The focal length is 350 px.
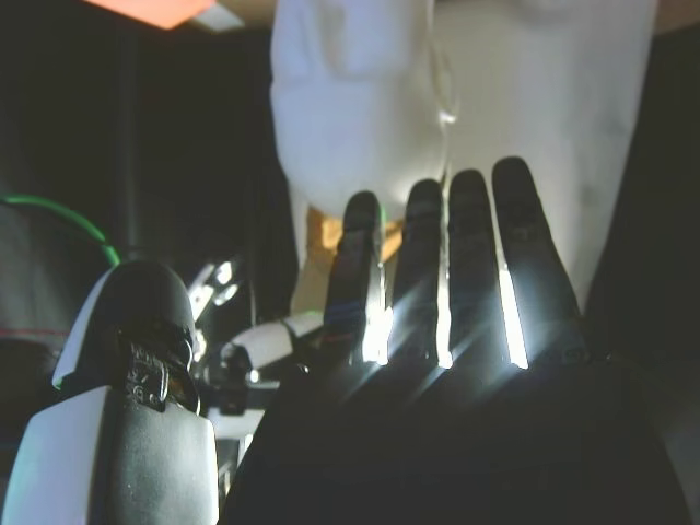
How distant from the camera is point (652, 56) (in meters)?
0.430

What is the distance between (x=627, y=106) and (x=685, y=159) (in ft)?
0.342

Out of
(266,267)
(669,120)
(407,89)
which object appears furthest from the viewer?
(266,267)

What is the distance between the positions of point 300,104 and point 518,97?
1.254 feet

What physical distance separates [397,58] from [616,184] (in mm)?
416

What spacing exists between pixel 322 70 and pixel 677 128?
19.08 inches

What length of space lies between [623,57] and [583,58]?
50mm

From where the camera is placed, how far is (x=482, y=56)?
1.626ft

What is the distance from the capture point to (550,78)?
1.566 feet

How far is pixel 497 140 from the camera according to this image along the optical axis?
0.541m

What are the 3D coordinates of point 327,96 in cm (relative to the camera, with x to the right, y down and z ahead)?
(-3.4, -12.9, 26.0)

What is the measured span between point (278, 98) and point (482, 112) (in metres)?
0.372

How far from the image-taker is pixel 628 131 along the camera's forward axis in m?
0.467

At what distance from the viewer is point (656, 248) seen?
49.0 cm

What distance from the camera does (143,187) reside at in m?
0.780

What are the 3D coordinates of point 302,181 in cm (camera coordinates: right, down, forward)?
(-5.9, -7.1, 28.9)

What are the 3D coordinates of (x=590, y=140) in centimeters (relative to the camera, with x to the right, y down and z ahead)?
(31.6, -18.2, 48.8)

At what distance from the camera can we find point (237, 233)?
0.905 meters

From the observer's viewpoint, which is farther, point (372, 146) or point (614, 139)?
point (614, 139)

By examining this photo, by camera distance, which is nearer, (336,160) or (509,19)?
(336,160)

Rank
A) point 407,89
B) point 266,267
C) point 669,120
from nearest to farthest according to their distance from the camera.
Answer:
point 407,89 → point 669,120 → point 266,267

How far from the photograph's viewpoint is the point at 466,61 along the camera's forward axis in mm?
507

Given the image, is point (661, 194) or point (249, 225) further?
point (249, 225)
